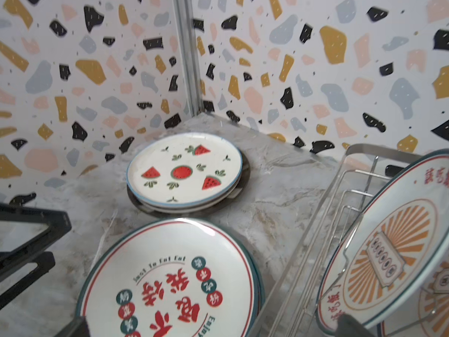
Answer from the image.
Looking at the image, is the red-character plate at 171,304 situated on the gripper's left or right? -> left
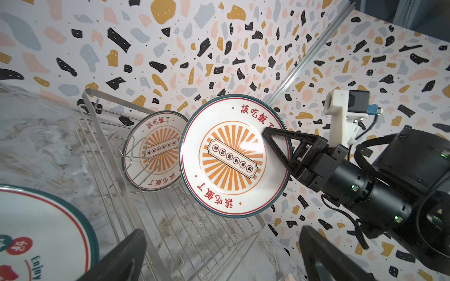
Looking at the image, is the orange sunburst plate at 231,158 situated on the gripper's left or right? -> right
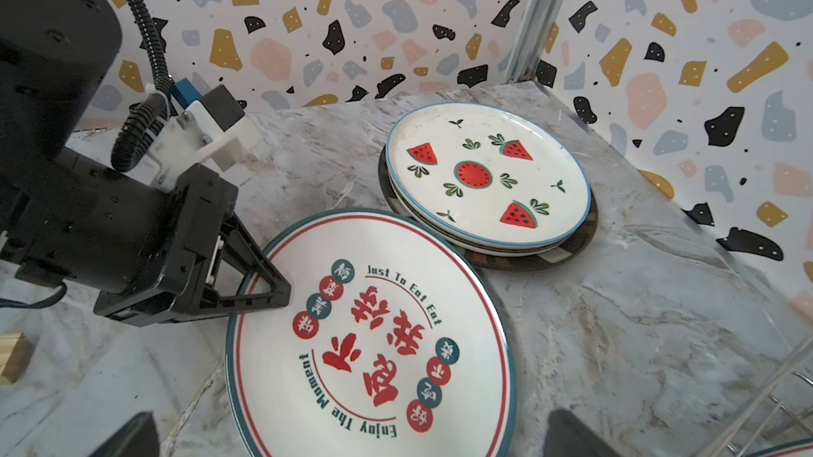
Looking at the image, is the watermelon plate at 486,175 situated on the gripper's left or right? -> right
